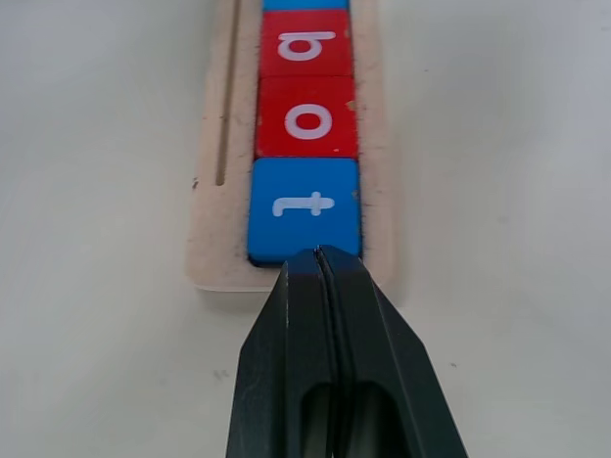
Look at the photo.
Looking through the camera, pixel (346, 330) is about 62 millimeters away.
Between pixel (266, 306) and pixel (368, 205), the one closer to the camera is pixel (266, 306).
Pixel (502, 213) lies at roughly 132 millimeters from the camera.
